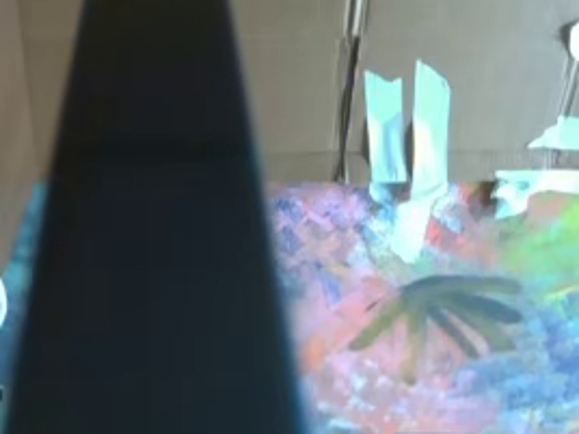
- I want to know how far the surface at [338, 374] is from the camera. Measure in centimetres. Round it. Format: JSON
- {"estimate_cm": 126}
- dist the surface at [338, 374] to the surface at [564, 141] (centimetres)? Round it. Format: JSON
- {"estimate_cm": 52}
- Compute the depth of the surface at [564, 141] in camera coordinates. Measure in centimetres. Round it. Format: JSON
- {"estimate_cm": 109}
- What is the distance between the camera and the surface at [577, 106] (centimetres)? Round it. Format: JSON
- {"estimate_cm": 106}
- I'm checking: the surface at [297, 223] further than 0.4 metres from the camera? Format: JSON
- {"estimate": true}
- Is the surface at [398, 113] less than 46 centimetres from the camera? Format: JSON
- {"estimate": false}
